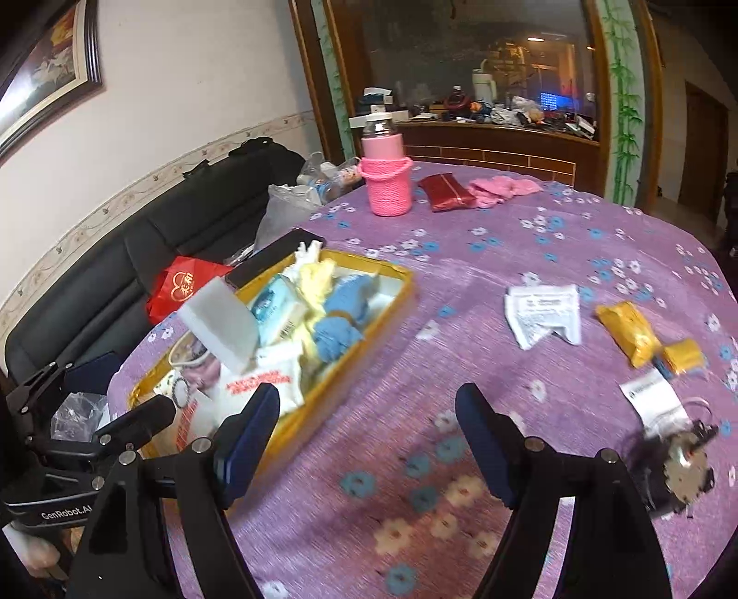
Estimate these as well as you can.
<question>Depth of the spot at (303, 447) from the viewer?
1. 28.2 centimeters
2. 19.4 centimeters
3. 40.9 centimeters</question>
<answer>2</answer>
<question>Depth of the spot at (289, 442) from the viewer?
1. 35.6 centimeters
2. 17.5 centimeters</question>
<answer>2</answer>
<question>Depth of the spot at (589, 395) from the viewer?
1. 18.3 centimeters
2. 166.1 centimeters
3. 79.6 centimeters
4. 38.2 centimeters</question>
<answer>1</answer>
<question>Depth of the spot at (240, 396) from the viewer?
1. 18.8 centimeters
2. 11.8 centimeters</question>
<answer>1</answer>
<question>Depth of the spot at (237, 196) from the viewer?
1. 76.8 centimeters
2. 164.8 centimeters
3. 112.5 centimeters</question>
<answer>3</answer>
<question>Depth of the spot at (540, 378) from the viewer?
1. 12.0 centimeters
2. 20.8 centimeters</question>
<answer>2</answer>
